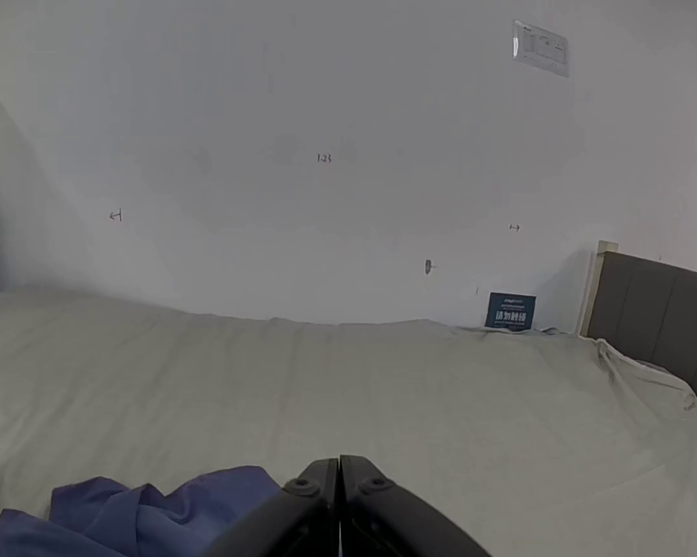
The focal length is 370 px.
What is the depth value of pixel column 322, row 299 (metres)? 1.076 metres
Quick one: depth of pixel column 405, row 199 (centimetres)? 104.2 centimetres
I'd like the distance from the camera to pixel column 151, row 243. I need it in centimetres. 100.9 centimetres
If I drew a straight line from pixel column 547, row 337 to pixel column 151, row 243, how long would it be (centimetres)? 123.0 centimetres
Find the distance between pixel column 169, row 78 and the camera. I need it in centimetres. 92.1 centimetres
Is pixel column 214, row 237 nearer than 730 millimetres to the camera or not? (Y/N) N
